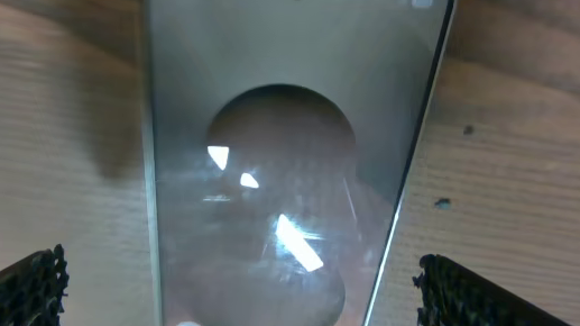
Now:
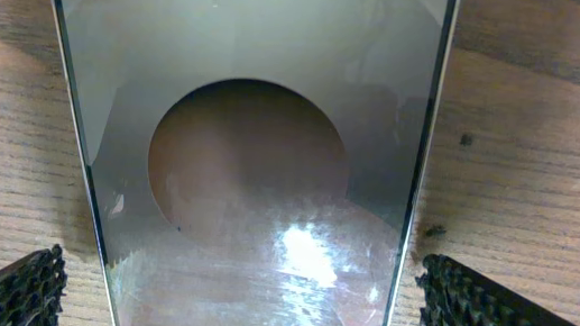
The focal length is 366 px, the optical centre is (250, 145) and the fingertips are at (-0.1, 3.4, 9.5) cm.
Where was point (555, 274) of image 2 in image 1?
[534, 237]
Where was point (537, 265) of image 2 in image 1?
[520, 230]
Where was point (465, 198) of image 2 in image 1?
[465, 176]
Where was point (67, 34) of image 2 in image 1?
[153, 46]
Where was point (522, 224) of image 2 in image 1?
[508, 196]
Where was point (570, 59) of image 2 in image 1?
[546, 70]
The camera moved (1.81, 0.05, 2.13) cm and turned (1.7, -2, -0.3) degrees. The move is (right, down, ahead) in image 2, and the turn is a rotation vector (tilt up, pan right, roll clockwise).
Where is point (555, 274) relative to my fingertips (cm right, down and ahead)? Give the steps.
Match in image 1: (534, 237)
Lens distortion: small
Without the rotation = (534, 237) rotated by (-1.7, 2, 0.3) degrees = (557, 253)
Parallax in y = 253 − 274 = -21 px
Pixels from centre = 253 − 145 = 108 px
Depth = (focal length × move down − pixels from centre × move ahead) ÷ parallax = (366 × 0.05 − 108 × 2.13) ÷ (-21) = (18.3 − 230.04) ÷ (-21) = -211.74 ÷ (-21) = 10.1 cm
Right of the camera = (x − centre x) × depth ÷ focal length = (555 − 250) × 10.1 ÷ 366 = 8.4 cm
Down from the camera = (y − centre y) × depth ÷ focal length = (274 − 145) × 10.1 ÷ 366 = 3.6 cm
Offset = (right, down, depth) − fingertips = (8.4, 3.6, 10.1) − (-0.1, 3.4, 9.5) = (8.5, 0.2, 0.6) cm
Would the fingertips close on that exact spot? no
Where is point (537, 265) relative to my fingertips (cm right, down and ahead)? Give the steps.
Match in image 1: (520, 230)
Lens distortion: small, but the shift is too small to rely on once the turn is undone
Depth ≈ 10.0 cm
Right of the camera = (x − centre x) × depth ÷ focal length = (537 − 250) × 10.0 ÷ 366 = 7.8 cm
Down from the camera = (y − centre y) × depth ÷ focal length = (265 − 145) × 10.0 ÷ 366 = 3.3 cm
Offset = (right, down, depth) − fingertips = (7.8, 3.3, 10.0) − (-0.1, 3.4, 9.5) = (7.9, -0.1, 0.5) cm
Would the fingertips close on that exact spot? no
